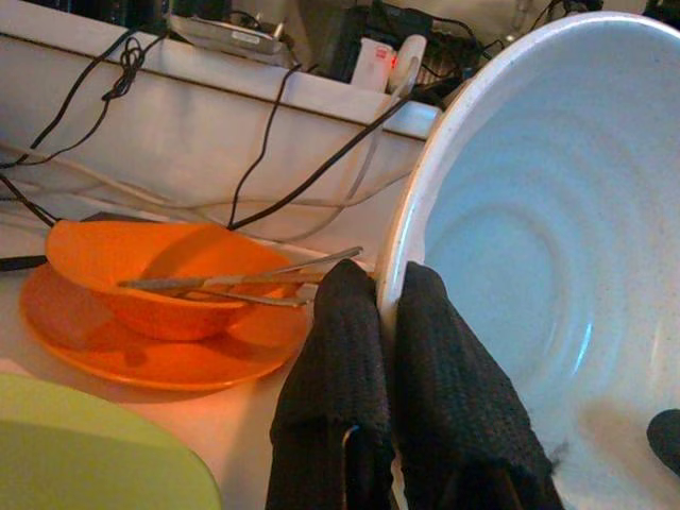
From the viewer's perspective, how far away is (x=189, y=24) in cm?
40.3

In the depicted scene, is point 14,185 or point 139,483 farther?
point 14,185

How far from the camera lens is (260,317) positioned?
38.3 cm

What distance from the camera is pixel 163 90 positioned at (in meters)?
0.48

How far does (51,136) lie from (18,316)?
27.3cm

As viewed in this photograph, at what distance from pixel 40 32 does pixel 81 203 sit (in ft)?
0.59

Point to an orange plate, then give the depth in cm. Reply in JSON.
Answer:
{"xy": [137, 350], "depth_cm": 30.1}

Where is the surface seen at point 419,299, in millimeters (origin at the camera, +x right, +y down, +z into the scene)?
(12, 7, 75)

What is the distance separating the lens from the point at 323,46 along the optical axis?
507 millimetres

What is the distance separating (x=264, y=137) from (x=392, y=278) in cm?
45.1

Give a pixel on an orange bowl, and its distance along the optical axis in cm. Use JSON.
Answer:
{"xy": [159, 272], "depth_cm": 38.2}

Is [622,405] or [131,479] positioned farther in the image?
[131,479]

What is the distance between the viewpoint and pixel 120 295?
0.865 feet

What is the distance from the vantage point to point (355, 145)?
46.3cm

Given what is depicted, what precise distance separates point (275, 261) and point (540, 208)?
290 mm

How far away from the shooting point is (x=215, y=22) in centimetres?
40.9

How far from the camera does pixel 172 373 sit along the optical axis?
0.28 metres

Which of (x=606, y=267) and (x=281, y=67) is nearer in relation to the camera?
(x=606, y=267)

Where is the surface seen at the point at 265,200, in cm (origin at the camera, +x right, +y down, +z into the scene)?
(-9.9, -6.9, 51.3)
